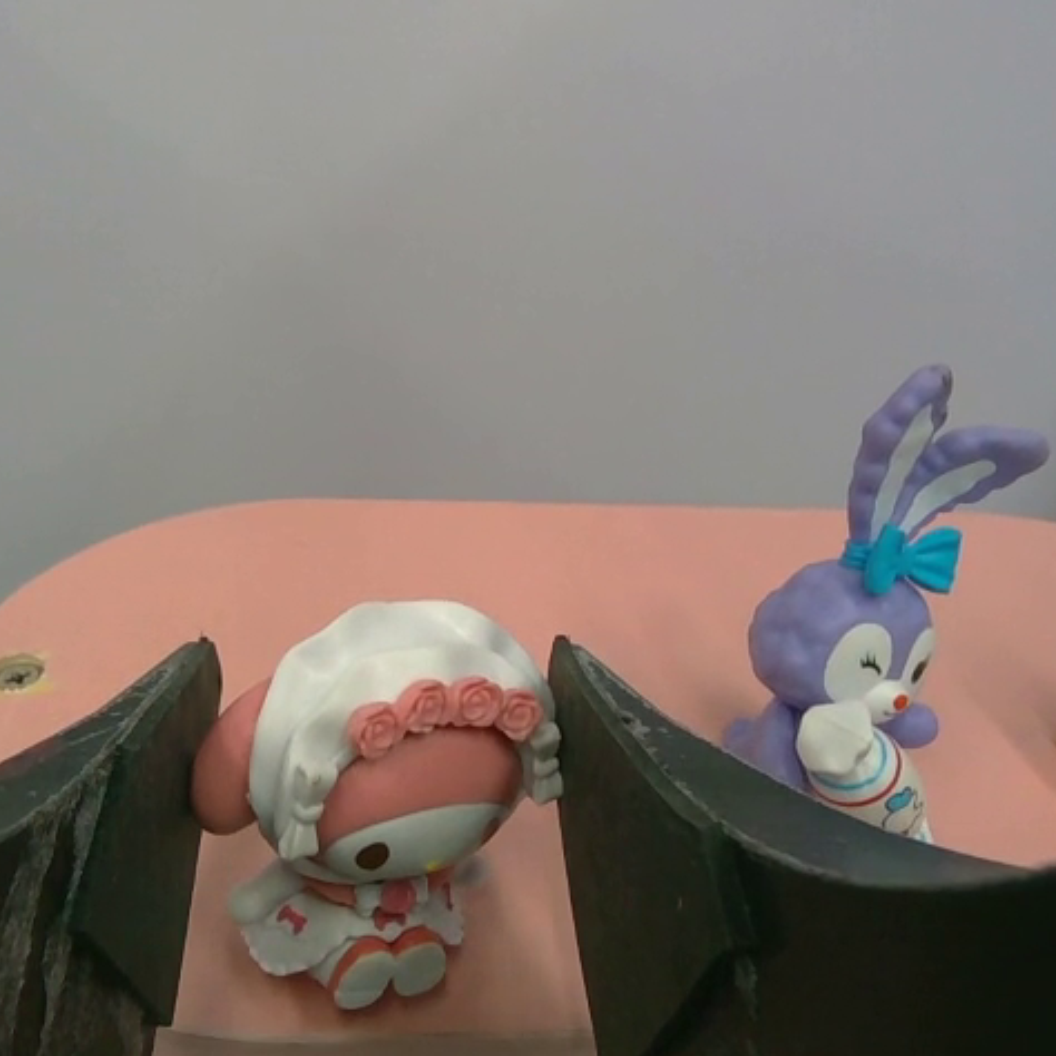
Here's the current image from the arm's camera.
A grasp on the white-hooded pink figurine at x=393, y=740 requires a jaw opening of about 4.1 centimeters.
